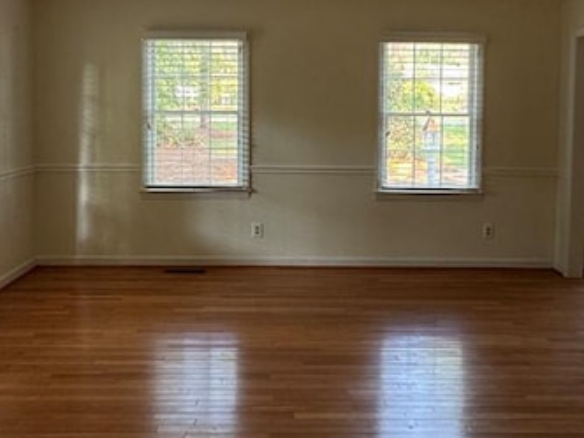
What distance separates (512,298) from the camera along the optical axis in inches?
192

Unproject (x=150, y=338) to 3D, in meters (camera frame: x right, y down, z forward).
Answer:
(-0.86, 0.71, 3.98)

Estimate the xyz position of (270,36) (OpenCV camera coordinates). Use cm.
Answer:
(-19, -159, 532)

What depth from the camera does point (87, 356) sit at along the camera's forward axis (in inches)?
147

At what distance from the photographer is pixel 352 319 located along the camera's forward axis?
4.37 m

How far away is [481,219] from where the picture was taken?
5.66m

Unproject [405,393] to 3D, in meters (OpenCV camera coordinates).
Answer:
(0.56, 0.85, 3.27)

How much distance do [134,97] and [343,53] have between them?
1.87 m

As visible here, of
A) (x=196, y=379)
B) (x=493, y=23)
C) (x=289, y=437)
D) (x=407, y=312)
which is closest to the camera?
(x=289, y=437)

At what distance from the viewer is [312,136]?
18.1 ft

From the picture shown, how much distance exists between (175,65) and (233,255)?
175cm

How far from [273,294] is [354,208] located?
1207 mm

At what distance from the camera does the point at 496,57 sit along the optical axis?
539 cm

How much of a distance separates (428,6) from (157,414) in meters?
3.98

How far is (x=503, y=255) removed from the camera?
18.8 ft

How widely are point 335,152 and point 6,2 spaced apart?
293cm

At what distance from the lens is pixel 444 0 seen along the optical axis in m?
5.29

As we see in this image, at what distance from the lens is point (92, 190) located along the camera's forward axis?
559cm

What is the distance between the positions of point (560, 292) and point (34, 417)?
384cm

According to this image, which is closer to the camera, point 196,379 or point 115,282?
point 196,379

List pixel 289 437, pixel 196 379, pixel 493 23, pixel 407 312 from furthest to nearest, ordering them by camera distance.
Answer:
pixel 493 23
pixel 407 312
pixel 196 379
pixel 289 437

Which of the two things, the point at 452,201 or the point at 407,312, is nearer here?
the point at 407,312

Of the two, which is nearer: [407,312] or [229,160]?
[407,312]
